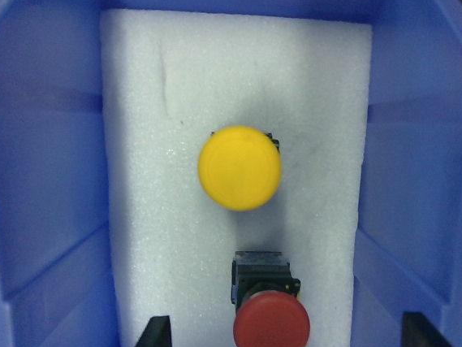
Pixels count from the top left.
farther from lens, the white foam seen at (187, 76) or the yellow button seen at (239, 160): white foam
